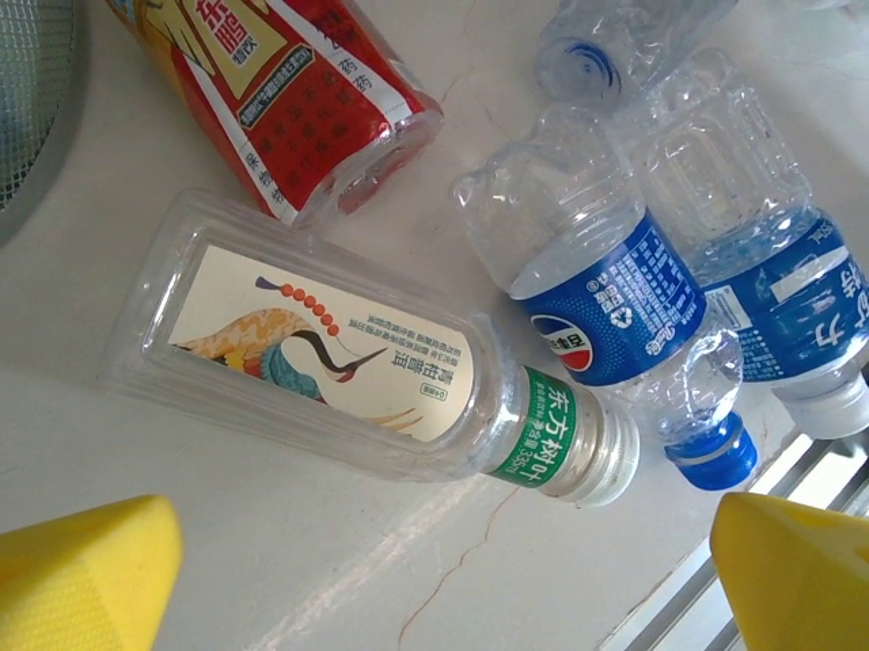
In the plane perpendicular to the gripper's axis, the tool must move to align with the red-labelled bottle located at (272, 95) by 4.5 cm to the left and 6.6 cm up.
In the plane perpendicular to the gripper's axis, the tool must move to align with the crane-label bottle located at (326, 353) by 3.0 cm to the left and 0.6 cm up.
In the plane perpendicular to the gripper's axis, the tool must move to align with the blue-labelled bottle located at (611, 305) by 5.5 cm to the right and 0.3 cm up.
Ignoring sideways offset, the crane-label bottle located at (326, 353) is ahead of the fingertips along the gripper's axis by 5.0 cm.
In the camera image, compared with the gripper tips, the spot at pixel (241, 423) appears higher.
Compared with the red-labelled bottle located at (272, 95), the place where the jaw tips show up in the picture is lower.
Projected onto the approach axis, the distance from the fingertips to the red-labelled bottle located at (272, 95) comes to 8.4 cm.
